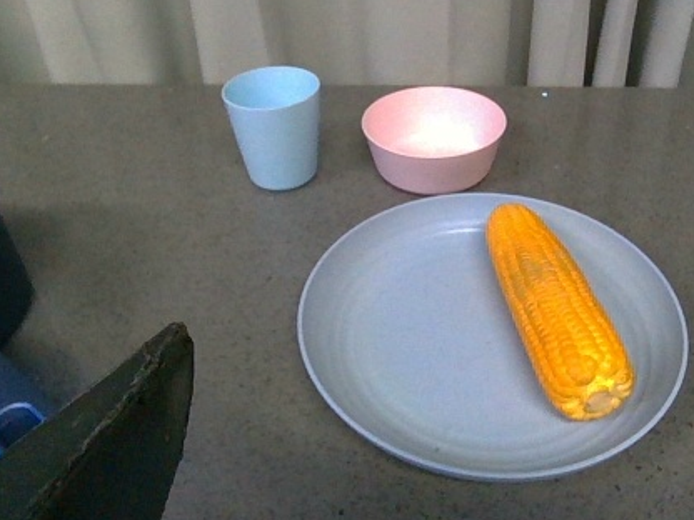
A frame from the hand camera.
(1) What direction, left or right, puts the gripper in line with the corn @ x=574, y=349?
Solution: right
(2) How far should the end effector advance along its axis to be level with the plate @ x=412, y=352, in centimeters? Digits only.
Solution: 21.8
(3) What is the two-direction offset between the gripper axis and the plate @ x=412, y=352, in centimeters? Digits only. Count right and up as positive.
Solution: (-0.7, -21.3)
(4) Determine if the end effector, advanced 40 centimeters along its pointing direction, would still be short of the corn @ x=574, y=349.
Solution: no
